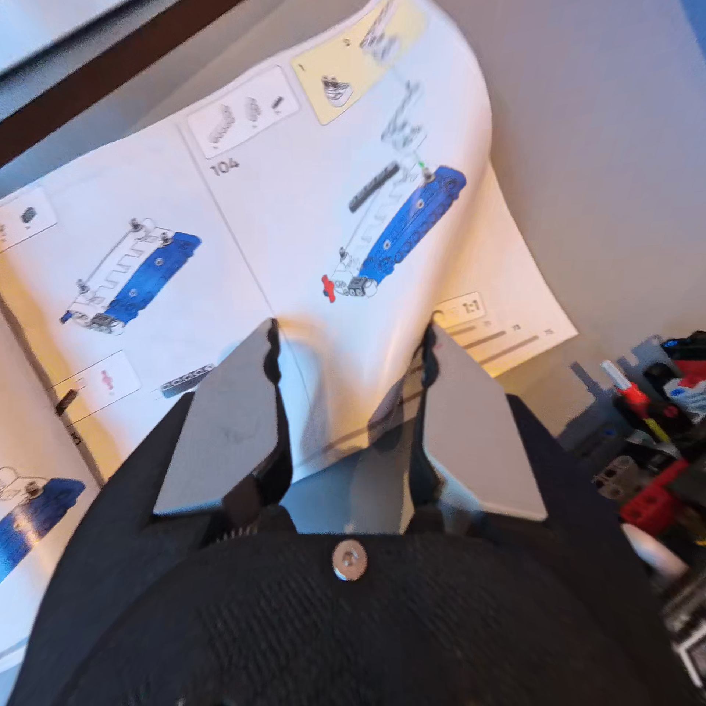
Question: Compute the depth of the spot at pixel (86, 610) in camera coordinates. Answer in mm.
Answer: Around 47 millimetres

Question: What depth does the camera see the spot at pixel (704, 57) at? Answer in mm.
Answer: Around 157 millimetres

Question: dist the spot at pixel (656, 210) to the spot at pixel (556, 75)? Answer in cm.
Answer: Around 8.9 centimetres

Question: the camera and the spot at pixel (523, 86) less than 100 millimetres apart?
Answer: No

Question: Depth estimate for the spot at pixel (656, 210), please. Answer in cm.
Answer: Around 15.6 centimetres

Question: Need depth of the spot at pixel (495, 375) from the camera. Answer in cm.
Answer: Around 15.3 centimetres

